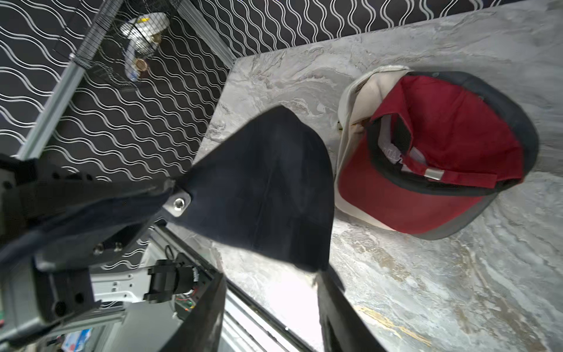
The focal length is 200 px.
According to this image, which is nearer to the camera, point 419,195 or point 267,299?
point 419,195

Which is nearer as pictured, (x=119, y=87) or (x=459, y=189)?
(x=459, y=189)

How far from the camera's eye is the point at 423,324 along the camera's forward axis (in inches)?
12.08

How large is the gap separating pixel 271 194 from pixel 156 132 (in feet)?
2.30

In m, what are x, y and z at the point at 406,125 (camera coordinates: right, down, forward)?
(0.176, -0.058, 0.259)

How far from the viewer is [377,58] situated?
49.7 centimetres

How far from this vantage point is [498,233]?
0.976ft

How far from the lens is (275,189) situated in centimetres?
18.0

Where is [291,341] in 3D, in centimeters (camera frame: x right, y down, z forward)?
(3.8, 31.4, 39.2)

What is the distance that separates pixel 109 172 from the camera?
62.5 cm

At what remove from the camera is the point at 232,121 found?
2.368 ft

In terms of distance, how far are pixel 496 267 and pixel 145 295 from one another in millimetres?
634

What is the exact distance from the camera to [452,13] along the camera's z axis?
445mm

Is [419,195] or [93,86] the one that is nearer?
[419,195]

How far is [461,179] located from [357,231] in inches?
7.19

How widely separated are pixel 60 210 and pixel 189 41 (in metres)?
0.84

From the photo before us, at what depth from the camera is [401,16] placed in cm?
49.3

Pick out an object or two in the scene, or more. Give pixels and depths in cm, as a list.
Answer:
- red cap (441, 146): 31.5 cm
- cream cap (363, 91): 34.7 cm
